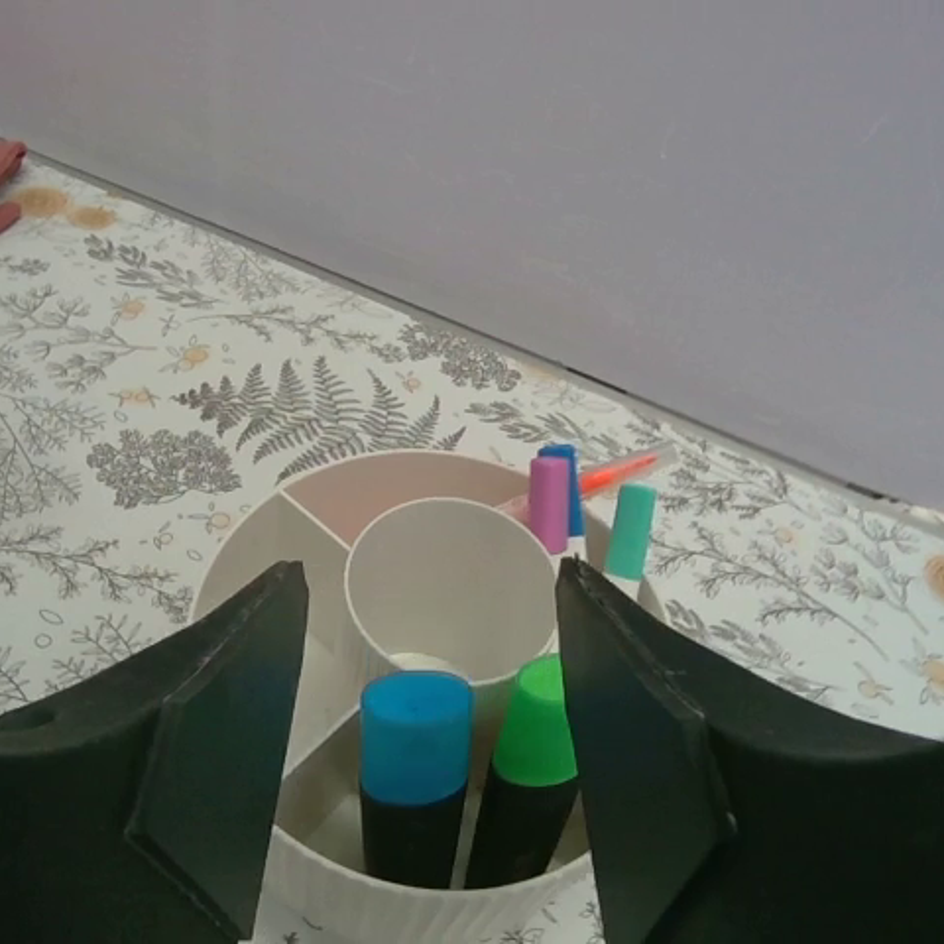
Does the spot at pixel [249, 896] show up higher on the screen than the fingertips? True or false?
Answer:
false
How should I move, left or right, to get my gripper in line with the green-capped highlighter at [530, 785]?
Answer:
right
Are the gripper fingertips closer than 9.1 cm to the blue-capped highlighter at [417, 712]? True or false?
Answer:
true
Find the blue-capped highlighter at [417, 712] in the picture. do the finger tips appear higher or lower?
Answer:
higher
